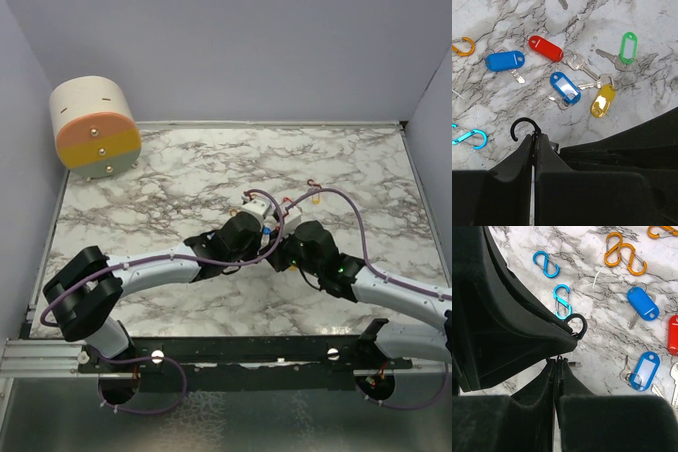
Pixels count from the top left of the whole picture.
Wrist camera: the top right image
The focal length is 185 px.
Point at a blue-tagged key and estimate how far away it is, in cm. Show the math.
Pixel: (504, 60)
Edges: (485, 64), (524, 57)
Size in pixels = √((524 - 485)² + (64 - 57)²) = 40 px
True size ≈ 4.8 cm
Depth = focal length × true size / size in pixels = 185 × 4.8 / 40 = 22.2 cm
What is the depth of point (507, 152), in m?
0.226
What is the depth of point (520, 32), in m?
0.238
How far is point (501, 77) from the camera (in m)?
0.230
